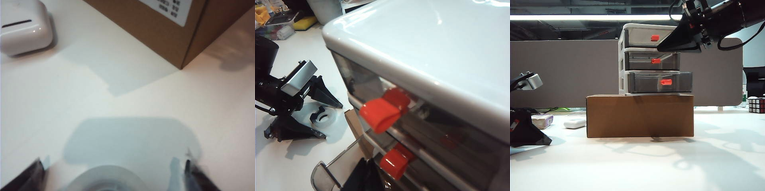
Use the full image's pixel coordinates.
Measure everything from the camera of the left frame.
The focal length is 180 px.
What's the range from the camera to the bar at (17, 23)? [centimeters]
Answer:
Around 12.8cm.
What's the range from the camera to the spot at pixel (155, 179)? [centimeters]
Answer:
Around 9.9cm.
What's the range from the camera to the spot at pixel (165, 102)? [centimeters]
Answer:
Around 12.1cm.
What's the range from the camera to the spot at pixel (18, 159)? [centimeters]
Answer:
Around 10.3cm.
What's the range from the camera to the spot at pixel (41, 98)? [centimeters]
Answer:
Around 12.1cm.
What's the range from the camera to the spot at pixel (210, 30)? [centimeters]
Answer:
Around 12.2cm.
